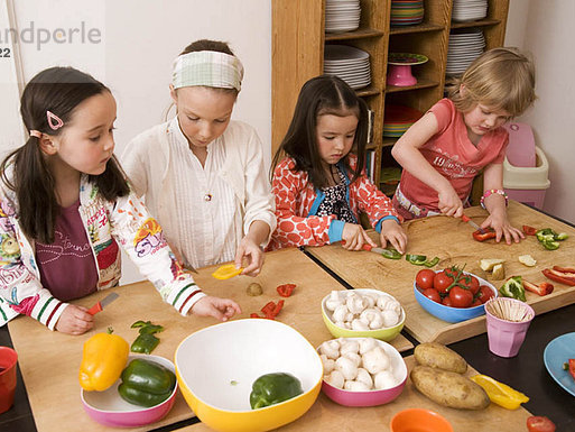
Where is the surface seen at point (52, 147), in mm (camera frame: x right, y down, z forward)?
(-574, -167, 1412)

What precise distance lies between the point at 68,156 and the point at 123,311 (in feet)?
1.35

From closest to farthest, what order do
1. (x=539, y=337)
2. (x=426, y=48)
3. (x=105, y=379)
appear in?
1. (x=105, y=379)
2. (x=539, y=337)
3. (x=426, y=48)

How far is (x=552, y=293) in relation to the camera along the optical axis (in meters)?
1.60

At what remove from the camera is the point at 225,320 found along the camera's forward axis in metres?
1.44

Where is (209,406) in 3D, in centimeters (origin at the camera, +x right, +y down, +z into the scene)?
(-14, 34, 105)

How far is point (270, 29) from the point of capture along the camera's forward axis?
325 centimetres

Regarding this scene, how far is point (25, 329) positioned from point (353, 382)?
799 millimetres

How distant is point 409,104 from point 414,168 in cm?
171

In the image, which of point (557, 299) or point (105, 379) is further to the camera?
point (557, 299)

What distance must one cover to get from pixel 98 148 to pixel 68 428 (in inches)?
25.1

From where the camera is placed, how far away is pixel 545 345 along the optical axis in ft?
4.67

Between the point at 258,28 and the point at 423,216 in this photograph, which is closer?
the point at 423,216

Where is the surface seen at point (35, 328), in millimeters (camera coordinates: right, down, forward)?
(-611, 272, 1404)

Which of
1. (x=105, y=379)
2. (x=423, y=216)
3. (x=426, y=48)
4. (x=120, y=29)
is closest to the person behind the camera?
(x=105, y=379)

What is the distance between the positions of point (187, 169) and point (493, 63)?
1.17 m

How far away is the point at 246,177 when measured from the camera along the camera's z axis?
191cm

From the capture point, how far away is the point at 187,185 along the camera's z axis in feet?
6.07

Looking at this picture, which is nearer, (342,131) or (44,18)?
(342,131)

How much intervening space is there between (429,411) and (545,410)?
28 cm

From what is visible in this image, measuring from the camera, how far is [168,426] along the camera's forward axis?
3.70ft

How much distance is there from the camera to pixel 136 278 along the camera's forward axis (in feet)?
10.8

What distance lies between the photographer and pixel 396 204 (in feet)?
8.38
